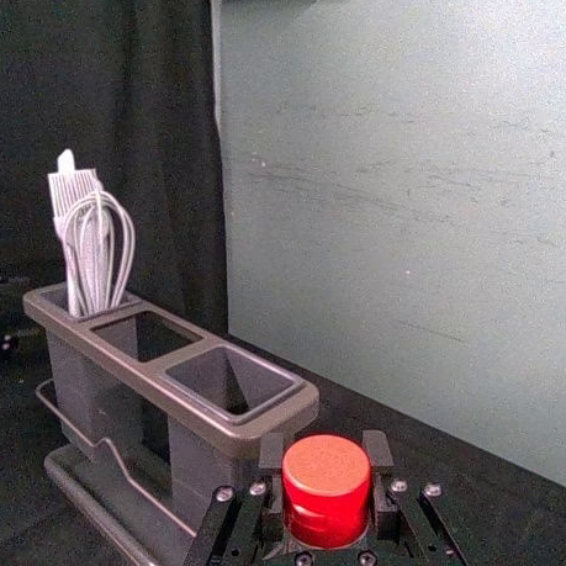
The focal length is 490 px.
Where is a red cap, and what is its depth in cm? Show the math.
Position in the image: (327, 477)
Opposite edges: (283, 492), (370, 492)
Span in pixels = 370 - 283 = 87 px
True span: about 2.5 cm
Depth = focal length * true span / span in pixels = 490 * 2.5 / 87 = 14.1 cm
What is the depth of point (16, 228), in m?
0.867
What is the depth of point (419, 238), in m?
0.763
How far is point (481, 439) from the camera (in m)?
0.780
